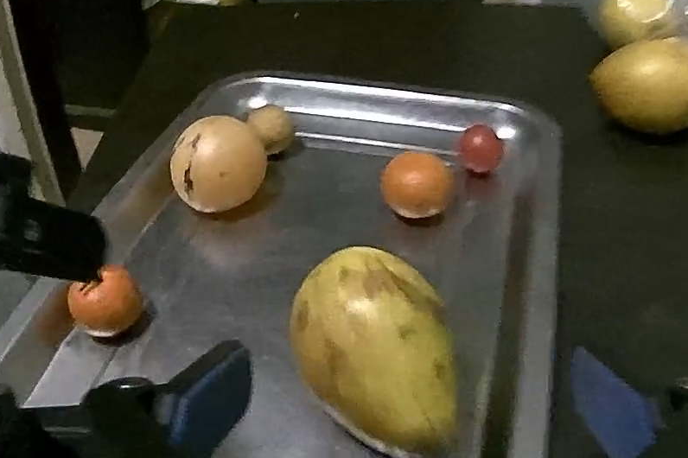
**Question:** Suppose a straight sweep across the picture passes the yellow-green mango and then the large tan round fruit at 218,162. Does it end on the left or right side?
**Answer:** Left

**Question:** From the viewpoint of someone looking back toward the camera, is the yellow-green mango left of the small red fruit at 480,148?
**Answer:** No

**Question:** Trimming the image upward from its lower edge, which of the yellow-green mango or the large tan round fruit at 218,162 is the first to be trimmed off?
**Answer:** The yellow-green mango

